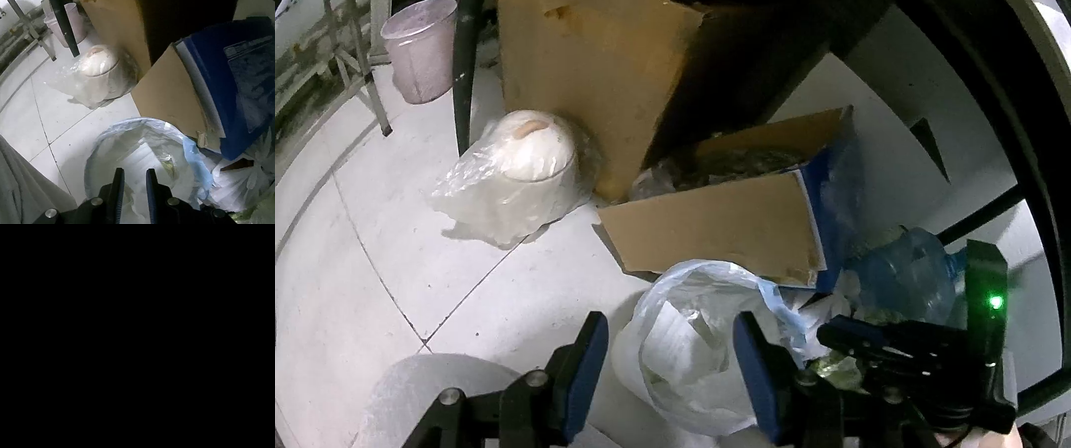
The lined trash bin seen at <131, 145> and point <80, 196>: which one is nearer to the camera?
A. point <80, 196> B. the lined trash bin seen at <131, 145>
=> B.
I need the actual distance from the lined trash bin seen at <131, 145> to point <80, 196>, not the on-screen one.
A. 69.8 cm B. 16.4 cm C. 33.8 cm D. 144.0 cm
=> C.
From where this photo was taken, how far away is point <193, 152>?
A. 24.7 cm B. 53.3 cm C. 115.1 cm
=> A.
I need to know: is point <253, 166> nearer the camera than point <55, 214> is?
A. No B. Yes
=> A.
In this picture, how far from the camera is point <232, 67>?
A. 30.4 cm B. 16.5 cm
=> B.
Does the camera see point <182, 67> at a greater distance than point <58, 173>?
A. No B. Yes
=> A.
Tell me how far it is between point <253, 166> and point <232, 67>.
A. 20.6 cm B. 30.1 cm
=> A.
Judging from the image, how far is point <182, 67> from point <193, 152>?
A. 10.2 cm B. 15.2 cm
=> B.
